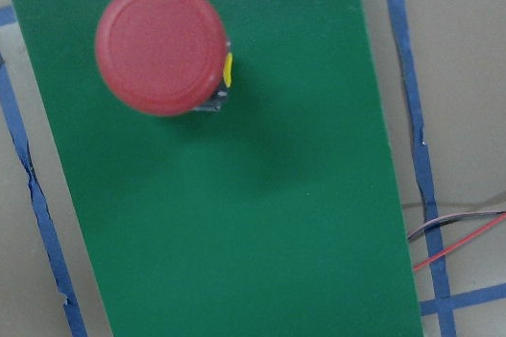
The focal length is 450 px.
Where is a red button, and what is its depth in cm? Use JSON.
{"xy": [160, 38], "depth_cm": 14.1}
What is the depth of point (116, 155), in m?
0.205
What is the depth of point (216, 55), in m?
0.143
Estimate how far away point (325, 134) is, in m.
0.204
